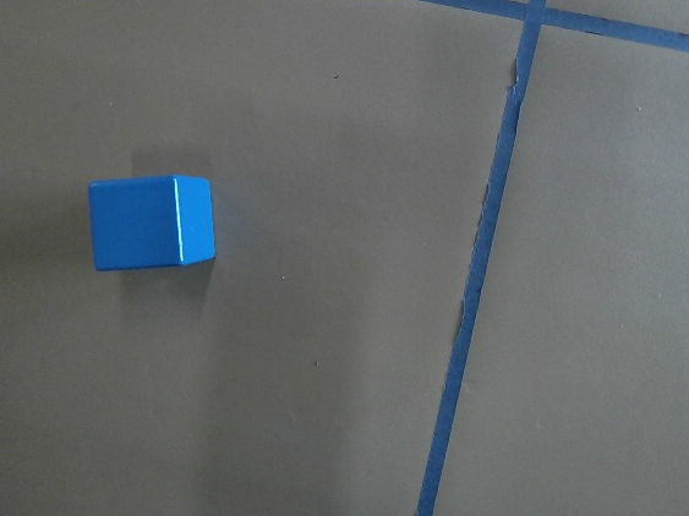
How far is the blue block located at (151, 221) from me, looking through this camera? roughly 30.2 centimeters
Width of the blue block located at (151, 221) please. roughly 6.4 centimeters
